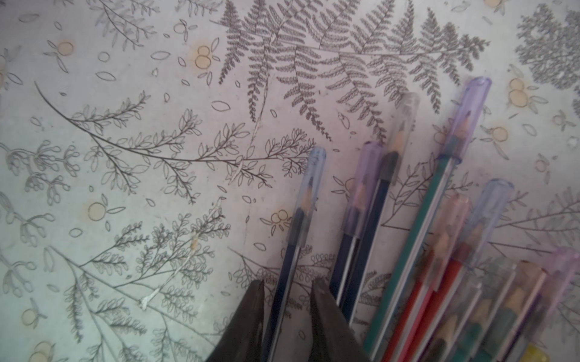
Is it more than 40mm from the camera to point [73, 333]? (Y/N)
Y.

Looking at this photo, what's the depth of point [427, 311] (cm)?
Approximately 9.7cm.

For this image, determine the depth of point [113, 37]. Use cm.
Approximately 11.7cm.

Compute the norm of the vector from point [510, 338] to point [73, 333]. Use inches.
Approximately 8.1in.

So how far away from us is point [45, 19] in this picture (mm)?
Approximately 117mm.

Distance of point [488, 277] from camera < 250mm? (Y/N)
Y.

